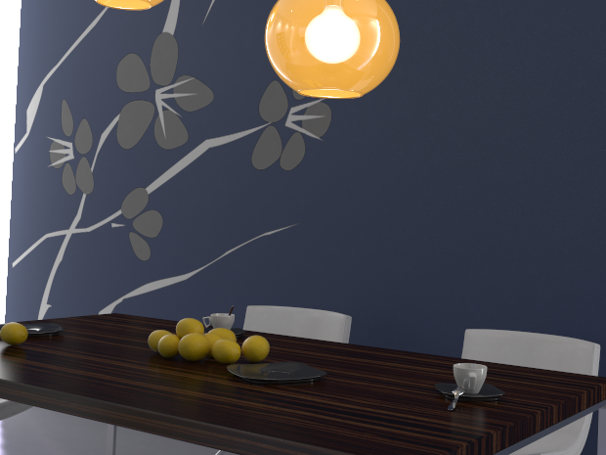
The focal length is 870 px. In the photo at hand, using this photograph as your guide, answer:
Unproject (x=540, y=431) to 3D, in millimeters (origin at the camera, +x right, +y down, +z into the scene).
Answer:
(532, 456, 1934)

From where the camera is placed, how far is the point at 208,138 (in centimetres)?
463

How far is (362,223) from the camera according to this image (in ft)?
13.2

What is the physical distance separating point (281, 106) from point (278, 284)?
0.89m

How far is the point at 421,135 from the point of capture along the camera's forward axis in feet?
12.6

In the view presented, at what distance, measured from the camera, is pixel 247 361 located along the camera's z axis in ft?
8.22

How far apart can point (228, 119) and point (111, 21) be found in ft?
3.68

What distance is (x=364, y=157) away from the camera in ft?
13.2

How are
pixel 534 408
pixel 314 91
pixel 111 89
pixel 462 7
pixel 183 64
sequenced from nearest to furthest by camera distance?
pixel 534 408
pixel 314 91
pixel 462 7
pixel 183 64
pixel 111 89

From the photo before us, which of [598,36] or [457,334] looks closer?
[598,36]

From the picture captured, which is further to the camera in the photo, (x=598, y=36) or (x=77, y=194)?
(x=77, y=194)

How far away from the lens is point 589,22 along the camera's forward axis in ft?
11.1

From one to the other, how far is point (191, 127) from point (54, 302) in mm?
1487

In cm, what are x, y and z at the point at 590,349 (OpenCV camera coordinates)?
(99, 42, 294)

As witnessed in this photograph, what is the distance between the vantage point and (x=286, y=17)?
2.16 m

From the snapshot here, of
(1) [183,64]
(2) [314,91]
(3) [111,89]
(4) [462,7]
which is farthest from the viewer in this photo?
(3) [111,89]

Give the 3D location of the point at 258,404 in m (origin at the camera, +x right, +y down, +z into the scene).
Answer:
(-0.10, 0.39, 1.94)

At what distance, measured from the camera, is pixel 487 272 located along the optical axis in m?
3.65

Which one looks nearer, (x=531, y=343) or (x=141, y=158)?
(x=531, y=343)

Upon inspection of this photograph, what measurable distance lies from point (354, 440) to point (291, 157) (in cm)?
276

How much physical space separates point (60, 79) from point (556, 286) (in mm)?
3363

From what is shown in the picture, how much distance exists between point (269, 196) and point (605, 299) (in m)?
1.76

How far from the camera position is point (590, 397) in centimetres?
221
